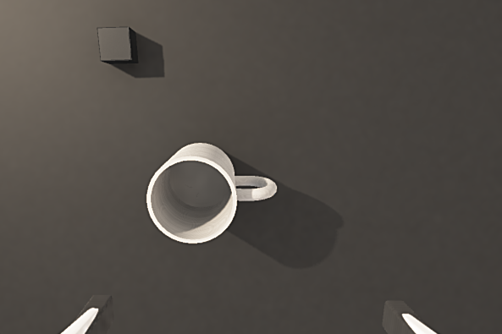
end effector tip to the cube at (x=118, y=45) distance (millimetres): 282
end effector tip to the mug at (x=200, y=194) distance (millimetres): 254
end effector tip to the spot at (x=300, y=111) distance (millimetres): 272
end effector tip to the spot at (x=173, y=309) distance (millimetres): 304
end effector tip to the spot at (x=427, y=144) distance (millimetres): 324
